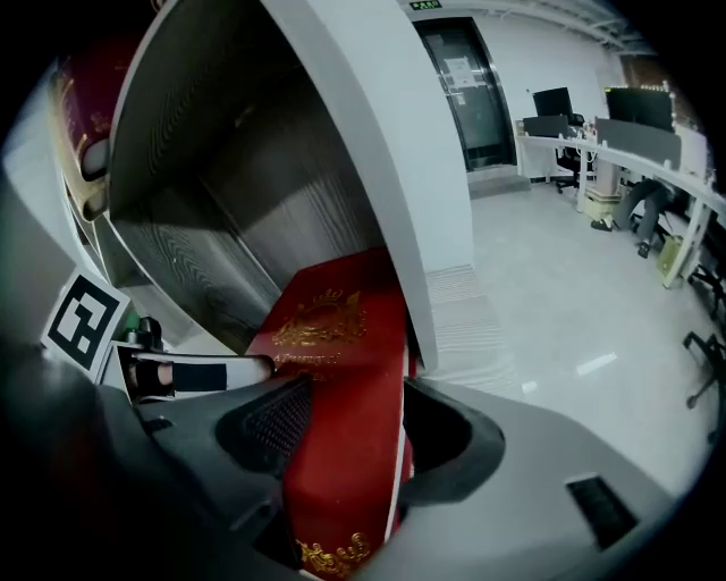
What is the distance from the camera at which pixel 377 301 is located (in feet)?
0.416

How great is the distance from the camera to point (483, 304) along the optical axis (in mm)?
152

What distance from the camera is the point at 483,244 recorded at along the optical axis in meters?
1.163

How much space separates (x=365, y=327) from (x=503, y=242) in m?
1.522

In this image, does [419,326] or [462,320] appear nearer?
[419,326]

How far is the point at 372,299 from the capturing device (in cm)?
12.9

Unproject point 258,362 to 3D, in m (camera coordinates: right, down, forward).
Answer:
(-0.074, 0.051, 0.108)

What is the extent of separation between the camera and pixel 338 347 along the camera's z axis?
0.126 m

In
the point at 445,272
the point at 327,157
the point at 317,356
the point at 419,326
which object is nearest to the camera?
the point at 419,326

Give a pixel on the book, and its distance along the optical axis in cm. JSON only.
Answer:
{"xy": [328, 330], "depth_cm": 14.0}

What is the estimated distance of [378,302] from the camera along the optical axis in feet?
0.413

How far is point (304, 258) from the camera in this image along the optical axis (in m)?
0.243

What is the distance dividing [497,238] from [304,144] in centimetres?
154.9

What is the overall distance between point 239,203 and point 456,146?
27.7 cm

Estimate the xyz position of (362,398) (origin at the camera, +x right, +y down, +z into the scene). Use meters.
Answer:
(0.001, 0.063, 0.091)

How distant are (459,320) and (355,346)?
0.105 m

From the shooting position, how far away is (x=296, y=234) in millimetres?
219
